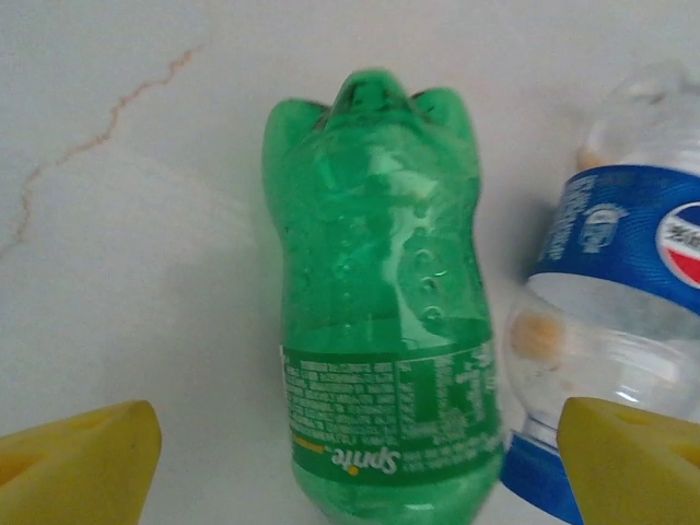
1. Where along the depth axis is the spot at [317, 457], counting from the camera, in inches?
4.0 inches
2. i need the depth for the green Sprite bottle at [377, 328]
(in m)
0.099 metres
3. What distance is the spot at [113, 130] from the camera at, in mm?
134 millimetres
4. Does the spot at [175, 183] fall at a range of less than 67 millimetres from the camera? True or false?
false
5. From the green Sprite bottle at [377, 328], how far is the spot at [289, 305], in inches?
1.0 inches
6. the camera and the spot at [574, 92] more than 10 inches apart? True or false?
false
